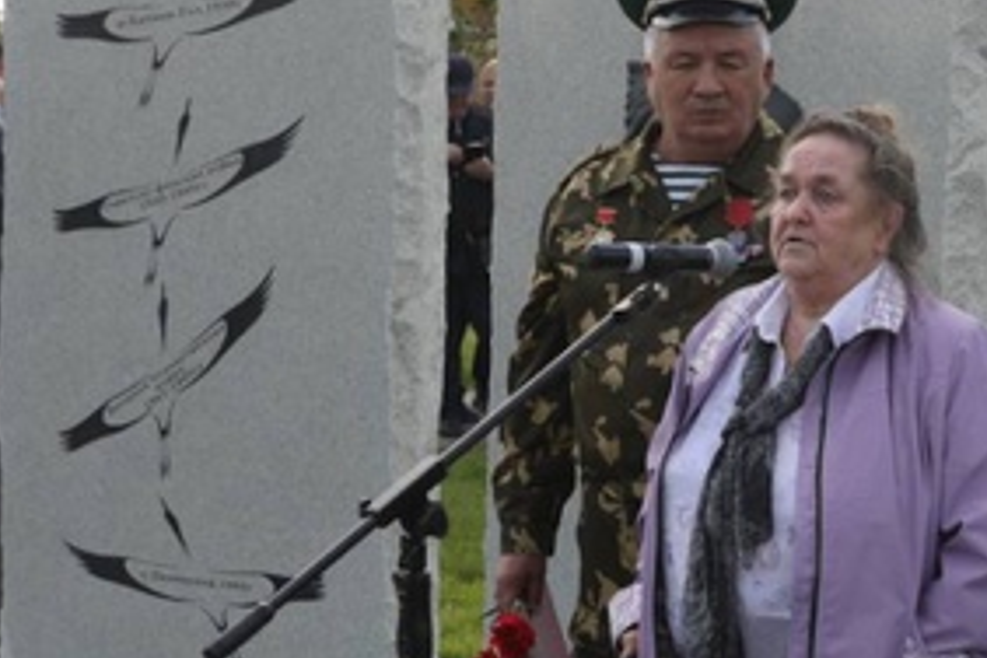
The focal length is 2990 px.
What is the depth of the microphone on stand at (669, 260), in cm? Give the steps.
Edges: (580, 261), (758, 255)
Physical size ≈ 24.8 cm
Size in pixels = √((758 − 580)² + (261 − 255)²) = 178 px
Distance from the camera = focal length × physical size ÷ size in pixels = 2990 × 24.8 ÷ 178 = 416.6 cm
